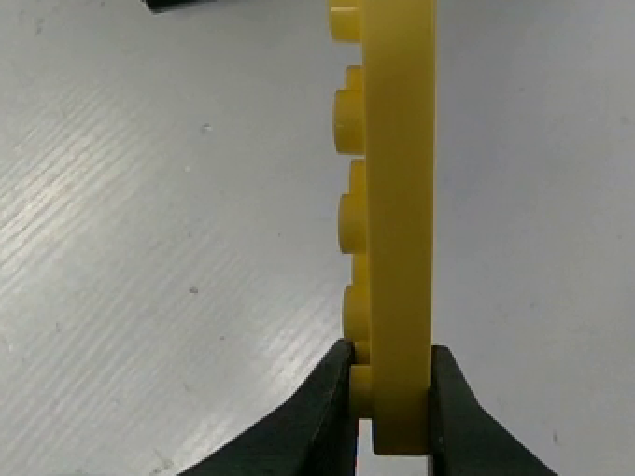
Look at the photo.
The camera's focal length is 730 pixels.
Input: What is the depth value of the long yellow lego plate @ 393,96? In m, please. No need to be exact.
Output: about 0.10 m
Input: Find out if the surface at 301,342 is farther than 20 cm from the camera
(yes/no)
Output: yes
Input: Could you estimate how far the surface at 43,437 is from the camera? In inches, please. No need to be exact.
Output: about 12 in
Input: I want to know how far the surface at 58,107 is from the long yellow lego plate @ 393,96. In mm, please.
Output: about 214 mm
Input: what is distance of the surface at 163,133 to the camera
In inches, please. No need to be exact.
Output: about 11 in
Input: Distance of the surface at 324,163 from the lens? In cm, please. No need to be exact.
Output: about 30 cm
